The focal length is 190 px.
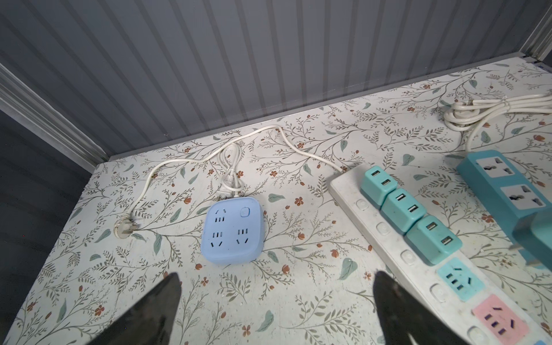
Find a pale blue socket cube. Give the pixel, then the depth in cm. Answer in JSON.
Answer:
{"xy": [233, 230], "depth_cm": 31.1}

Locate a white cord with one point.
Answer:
[208,155]

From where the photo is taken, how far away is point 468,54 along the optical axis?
504mm

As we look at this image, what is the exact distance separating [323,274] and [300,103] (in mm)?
408

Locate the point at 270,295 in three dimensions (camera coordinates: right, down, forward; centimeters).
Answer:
(-0.9, 16.5, 27.8)

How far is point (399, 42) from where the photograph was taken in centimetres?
45.6

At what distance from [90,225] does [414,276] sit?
59.0 centimetres

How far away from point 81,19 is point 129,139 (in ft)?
0.875

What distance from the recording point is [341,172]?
0.365 metres

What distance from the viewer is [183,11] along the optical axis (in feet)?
1.181

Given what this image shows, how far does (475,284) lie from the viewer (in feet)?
0.728

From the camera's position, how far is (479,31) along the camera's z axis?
0.465 metres

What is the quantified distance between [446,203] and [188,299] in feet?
1.395

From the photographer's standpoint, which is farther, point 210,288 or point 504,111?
point 504,111

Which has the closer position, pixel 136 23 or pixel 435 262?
pixel 435 262

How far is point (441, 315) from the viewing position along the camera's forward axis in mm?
212

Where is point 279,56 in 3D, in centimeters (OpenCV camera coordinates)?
(0.7, -24.6, 44.1)

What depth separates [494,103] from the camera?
0.371 meters
